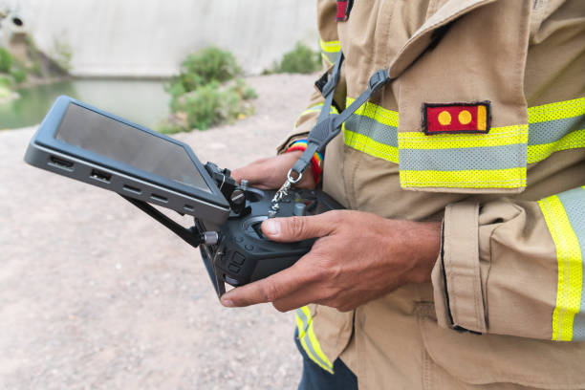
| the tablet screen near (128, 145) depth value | 0.420 meters |
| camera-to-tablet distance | 0.404 meters |
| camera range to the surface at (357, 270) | 0.443 meters |
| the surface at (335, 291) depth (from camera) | 0.448 meters |
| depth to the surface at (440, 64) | 0.408 meters |
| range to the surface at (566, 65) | 0.392 meters |
